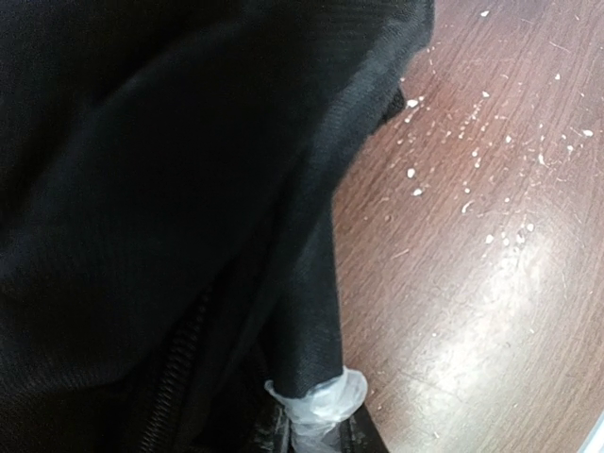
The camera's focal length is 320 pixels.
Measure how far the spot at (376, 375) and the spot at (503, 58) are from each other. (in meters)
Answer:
0.192 meters
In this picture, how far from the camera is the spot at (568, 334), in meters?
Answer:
0.115 meters
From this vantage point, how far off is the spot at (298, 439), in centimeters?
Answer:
7.1 centimeters
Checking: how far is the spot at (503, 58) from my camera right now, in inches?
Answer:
5.8 inches
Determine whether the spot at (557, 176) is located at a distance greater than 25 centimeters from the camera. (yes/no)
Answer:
no
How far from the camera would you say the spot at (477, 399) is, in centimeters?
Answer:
11.8 centimeters
